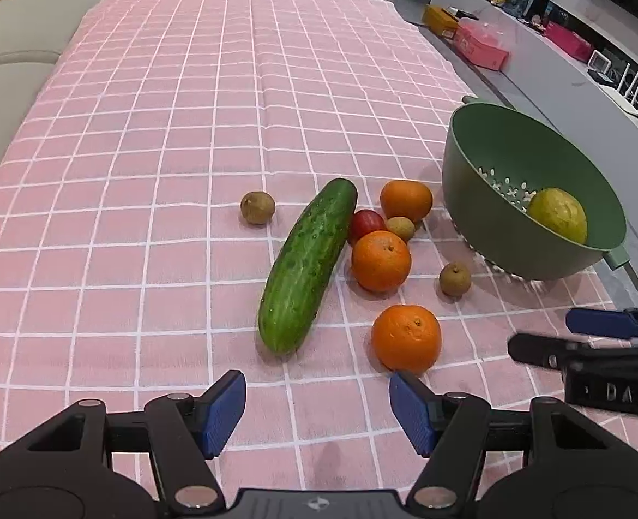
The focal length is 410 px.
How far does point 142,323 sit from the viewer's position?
242 millimetres

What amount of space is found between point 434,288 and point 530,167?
207mm

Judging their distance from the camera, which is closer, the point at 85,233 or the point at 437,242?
the point at 85,233

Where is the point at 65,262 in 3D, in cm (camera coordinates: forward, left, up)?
(25.8, 18.5, 0.1)

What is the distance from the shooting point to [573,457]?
61mm

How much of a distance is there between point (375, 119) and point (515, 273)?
23.7 cm

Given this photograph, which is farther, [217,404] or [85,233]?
[85,233]

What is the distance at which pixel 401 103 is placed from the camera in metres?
0.48

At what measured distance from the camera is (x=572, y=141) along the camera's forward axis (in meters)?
1.48

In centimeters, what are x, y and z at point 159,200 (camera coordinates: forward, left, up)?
(30.9, 12.7, 4.8)

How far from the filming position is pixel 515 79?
1.76 metres

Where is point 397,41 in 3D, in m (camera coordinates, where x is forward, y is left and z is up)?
(0.644, -0.137, 0.387)

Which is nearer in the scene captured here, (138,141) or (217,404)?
(217,404)

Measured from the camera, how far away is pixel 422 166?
0.40m

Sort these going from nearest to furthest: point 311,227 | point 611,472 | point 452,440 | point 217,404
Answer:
point 611,472, point 452,440, point 217,404, point 311,227

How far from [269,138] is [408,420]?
0.32 m

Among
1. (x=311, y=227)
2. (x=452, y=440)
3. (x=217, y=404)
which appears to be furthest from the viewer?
(x=311, y=227)

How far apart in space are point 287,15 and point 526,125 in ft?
1.57

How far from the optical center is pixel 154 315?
0.25 meters

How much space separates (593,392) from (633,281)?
1.25 meters

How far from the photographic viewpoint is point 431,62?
0.61m

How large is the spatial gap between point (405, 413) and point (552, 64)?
6.515 ft

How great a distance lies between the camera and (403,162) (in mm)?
398
